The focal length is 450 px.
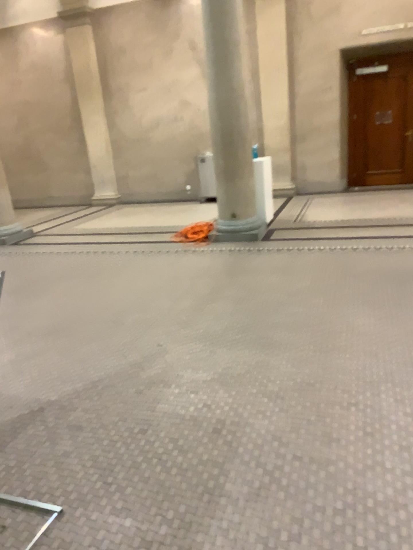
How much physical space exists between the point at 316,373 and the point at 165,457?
3.57ft

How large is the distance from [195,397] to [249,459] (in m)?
0.61

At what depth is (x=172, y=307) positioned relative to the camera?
4062 mm

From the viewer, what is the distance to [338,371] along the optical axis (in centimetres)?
277

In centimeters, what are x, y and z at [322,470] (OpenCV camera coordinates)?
(53, 91, 202)

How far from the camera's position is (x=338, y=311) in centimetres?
362

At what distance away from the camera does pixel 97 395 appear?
278cm

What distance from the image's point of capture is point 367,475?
197cm

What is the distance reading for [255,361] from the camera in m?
3.00

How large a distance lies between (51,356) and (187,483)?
1.73m

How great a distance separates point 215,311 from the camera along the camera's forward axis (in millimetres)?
3879

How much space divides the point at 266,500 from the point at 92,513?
29.0 inches

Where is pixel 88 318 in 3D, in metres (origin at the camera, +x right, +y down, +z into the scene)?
(-1.04, 0.43, 3.98)

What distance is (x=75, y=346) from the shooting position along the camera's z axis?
348 cm

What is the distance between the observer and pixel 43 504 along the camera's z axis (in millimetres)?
1958

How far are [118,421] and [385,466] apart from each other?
1378mm

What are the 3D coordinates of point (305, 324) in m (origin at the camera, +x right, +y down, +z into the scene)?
(0.77, 0.43, 3.45)

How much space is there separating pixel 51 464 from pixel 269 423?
111 cm
